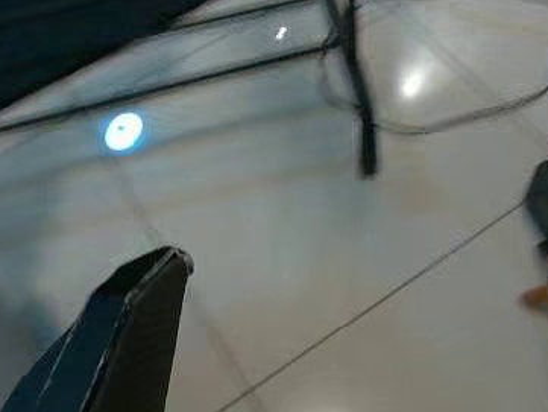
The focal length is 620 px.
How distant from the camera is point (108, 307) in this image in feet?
0.282

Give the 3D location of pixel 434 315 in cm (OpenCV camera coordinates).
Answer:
(23.7, 16.1, 89.4)

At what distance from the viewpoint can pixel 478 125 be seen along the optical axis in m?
1.015

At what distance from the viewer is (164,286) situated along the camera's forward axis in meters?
0.100

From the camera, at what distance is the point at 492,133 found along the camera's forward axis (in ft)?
3.297

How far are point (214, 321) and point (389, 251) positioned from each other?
0.929 ft

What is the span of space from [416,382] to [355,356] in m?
0.092

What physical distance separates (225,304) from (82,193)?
316 millimetres

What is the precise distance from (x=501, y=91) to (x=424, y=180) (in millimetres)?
226

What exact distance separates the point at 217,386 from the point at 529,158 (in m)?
0.604

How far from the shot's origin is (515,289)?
2.935 ft

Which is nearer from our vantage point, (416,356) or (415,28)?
(416,356)

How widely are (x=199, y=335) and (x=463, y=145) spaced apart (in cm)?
51.9

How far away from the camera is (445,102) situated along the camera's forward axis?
1.044m

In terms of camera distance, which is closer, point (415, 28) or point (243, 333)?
point (243, 333)

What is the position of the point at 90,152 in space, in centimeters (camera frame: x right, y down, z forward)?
(-31.1, -9.1, 108.5)

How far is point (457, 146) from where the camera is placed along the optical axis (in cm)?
100.2

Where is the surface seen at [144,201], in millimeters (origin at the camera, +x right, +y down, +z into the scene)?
(-207, -8, 1025)

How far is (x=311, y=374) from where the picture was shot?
0.875 meters

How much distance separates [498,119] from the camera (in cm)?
101.5
